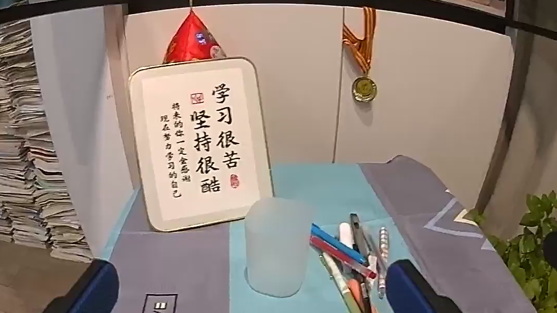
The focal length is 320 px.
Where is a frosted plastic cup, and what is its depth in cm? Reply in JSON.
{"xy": [281, 267], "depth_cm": 32.9}
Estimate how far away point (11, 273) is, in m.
0.961
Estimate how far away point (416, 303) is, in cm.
8.4
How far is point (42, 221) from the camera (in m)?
1.031
